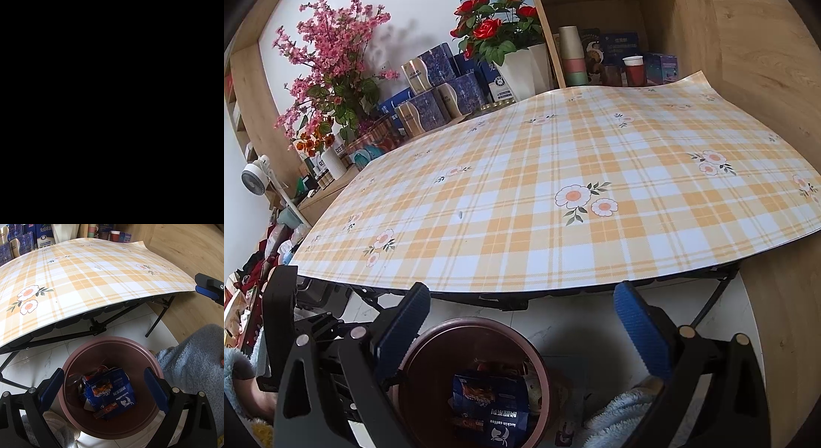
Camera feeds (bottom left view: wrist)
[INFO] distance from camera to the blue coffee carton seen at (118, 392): 12.0 inches.
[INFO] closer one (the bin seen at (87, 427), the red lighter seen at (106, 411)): The bin.
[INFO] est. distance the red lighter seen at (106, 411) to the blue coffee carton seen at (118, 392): 2.9 inches.
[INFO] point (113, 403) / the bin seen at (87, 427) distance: 5.5 inches.
